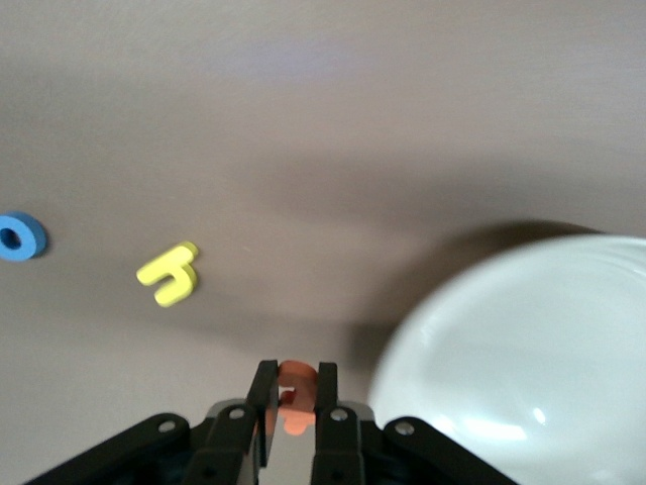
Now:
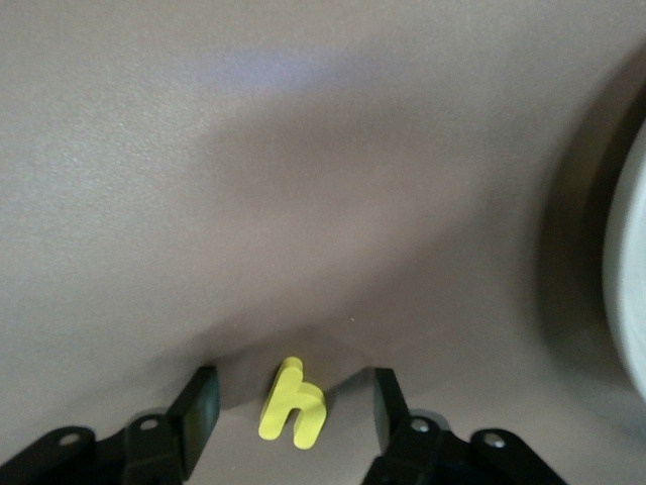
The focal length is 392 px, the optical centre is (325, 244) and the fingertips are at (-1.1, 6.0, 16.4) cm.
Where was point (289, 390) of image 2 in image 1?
[175, 260]
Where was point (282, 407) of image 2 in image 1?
[162, 268]
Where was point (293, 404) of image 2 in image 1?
[171, 271]
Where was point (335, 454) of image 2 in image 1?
[181, 321]
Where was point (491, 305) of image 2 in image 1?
[335, 300]
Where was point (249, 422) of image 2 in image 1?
[134, 264]
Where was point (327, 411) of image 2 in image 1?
[193, 290]
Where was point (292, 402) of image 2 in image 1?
[171, 269]
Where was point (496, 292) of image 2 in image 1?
[343, 295]
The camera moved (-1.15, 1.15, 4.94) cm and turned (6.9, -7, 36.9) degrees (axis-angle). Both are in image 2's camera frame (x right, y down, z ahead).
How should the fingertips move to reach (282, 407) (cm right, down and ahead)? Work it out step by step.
Same point in image 1: (162, 268)
Lens distortion: small
With the camera's turn undone = (162, 268) rotated by (-6.9, 7, -36.9) degrees = (269, 389)
Shift in y = 389 − 407 = -18 px
Pixels from centre = 389 − 244 = 145 px
Depth = (focal length × move down − pixels from centre × move ahead) / shift = (392 × 1.15 − 145 × 4.94) / (-18) = (450.8 − 716.3) / (-18) = -265.5 / (-18) = 14.8 cm
Right of the camera = (x − centre x) × depth / focal length = (282 − 325) × 14.8 / 392 = -1.6 cm
Down from the camera = (y − centre y) × depth / focal length = (407 − 244) × 14.8 / 392 = 6.2 cm
Offset = (right, down, depth) − fingertips = (-1.6, 6.2, 14.8) − (-1.1, 6.0, 16.4) = (-0.5, 0.2, -1.6) cm
Between the fingers? yes
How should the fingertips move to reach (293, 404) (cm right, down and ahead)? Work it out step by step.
Same point in image 1: (171, 271)
Lens distortion: small
With the camera's turn undone = (171, 271) rotated by (-6.9, 7, -36.9) degrees = (278, 387)
Shift in y = 387 − 404 = -17 px
Pixels from centre = 387 − 244 = 143 px
Depth = (focal length × move down − pixels from centre × move ahead) / shift = (392 × 1.15 − 143 × 4.94) / (-17) = (450.8 − 706.42) / (-17) = -255.62 / (-17) = 15.0 cm
Right of the camera = (x − centre x) × depth / focal length = (293 − 325) × 15.0 / 392 = -1.2 cm
Down from the camera = (y − centre y) × depth / focal length = (404 − 244) × 15.0 / 392 = 6.1 cm
Offset = (right, down, depth) − fingertips = (-1.2, 6.1, 15.0) − (-1.1, 6.0, 16.4) = (-0.1, 0.1, -1.4) cm
Between the fingers? yes
